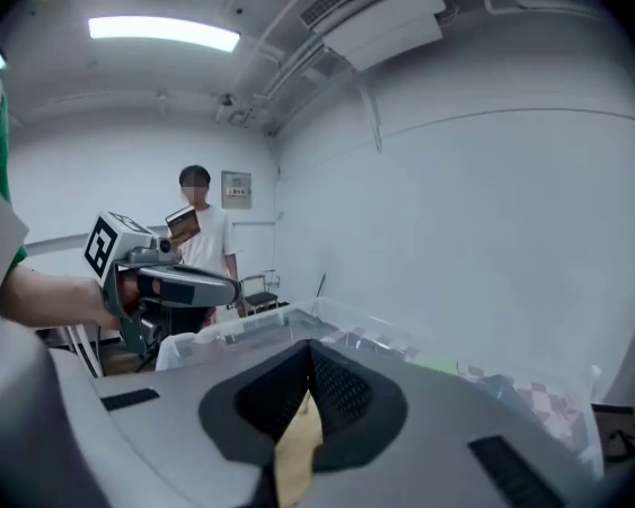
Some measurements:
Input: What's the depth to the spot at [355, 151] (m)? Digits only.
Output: 1.58
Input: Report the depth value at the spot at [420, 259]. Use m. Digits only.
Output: 1.28
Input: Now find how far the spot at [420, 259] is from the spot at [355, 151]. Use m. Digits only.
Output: 1.22
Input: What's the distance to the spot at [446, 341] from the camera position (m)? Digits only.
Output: 1.14
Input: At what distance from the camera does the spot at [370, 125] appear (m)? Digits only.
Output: 1.41
